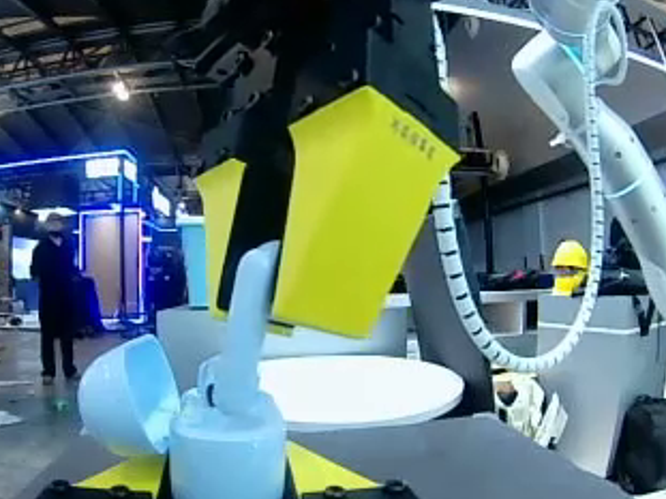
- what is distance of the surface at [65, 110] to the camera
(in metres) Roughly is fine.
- Its depth is about 5.27 m.
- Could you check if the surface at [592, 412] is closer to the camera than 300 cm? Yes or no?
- Yes
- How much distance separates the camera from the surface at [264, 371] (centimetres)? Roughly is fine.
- The surface at [264, 371] sits about 122 cm away.
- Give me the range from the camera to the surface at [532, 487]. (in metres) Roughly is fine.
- Around 0.43 m.
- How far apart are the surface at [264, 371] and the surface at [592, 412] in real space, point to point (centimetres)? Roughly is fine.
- Roughly 155 cm in a straight line.
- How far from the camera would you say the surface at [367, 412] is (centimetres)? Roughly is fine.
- Depth: 84 cm.
